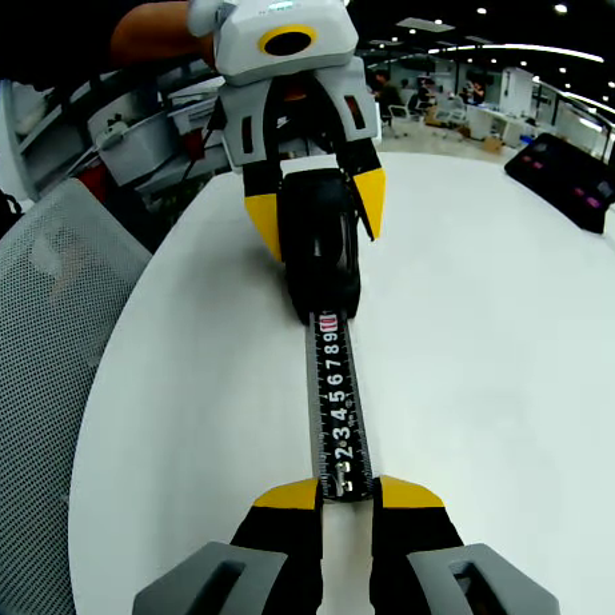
<question>0.06 metres wide hole, the tape measure at pixel <335, 407> pass or not</question>
<answer>Yes.</answer>
<question>From where this photo was taken, how far away is the tape measure at pixel <335, 407>? No need to be exact.</question>
<answer>0.14 metres.</answer>
